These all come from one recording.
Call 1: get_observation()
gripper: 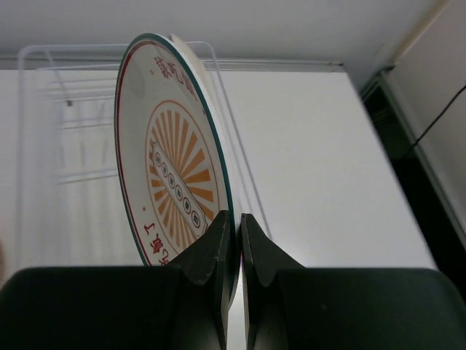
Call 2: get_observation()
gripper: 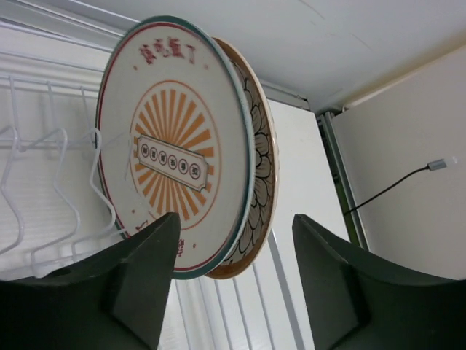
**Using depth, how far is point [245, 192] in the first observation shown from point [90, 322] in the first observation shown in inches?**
19.9

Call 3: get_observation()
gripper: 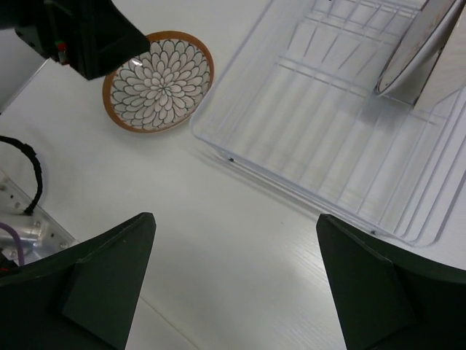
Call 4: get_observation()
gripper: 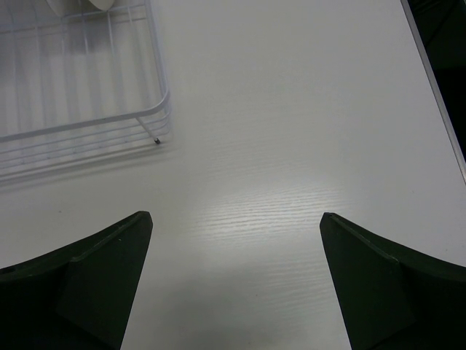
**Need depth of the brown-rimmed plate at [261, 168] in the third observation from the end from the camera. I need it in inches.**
7.7

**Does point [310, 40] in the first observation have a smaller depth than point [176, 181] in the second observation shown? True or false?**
false

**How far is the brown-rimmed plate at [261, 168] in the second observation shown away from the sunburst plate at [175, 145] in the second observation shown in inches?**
3.1

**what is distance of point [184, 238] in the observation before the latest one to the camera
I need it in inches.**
17.2

